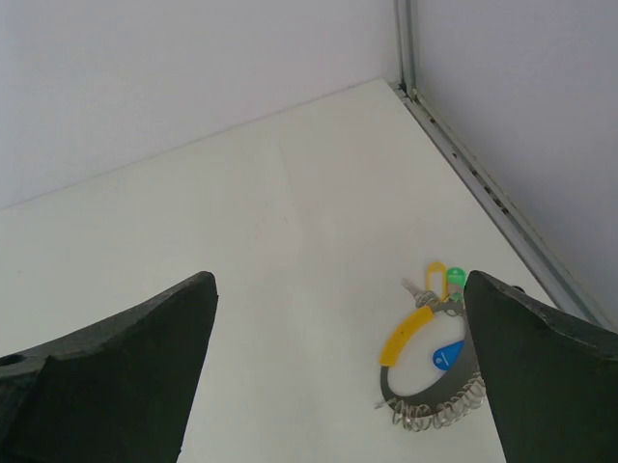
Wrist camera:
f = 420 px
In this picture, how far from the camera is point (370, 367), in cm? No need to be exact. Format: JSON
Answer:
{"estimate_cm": 42}
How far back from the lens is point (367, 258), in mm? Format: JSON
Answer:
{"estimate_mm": 505}
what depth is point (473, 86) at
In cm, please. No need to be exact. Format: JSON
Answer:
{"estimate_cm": 54}
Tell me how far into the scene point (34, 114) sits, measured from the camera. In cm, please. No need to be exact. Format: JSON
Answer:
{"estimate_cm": 67}
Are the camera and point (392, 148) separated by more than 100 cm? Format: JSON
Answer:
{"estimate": false}
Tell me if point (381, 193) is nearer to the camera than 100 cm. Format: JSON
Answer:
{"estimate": true}
